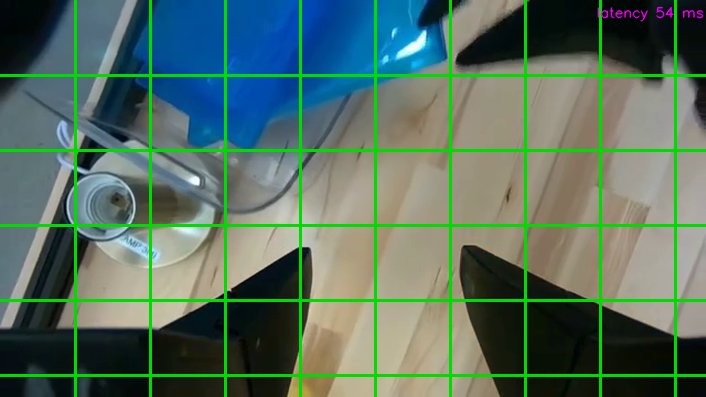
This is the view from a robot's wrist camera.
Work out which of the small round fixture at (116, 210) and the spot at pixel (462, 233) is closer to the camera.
small round fixture at (116, 210)

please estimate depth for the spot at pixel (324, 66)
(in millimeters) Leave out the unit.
183

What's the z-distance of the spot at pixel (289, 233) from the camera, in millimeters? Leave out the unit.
283

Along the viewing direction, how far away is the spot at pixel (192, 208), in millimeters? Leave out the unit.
271

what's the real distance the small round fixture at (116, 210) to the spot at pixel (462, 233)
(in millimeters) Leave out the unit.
237

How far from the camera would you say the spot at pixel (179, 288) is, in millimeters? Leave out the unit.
287

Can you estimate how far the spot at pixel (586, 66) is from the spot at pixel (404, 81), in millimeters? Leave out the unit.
140

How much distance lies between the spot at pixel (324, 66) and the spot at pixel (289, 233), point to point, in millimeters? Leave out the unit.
143

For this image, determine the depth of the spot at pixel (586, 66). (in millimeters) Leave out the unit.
273

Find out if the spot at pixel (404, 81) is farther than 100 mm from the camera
yep

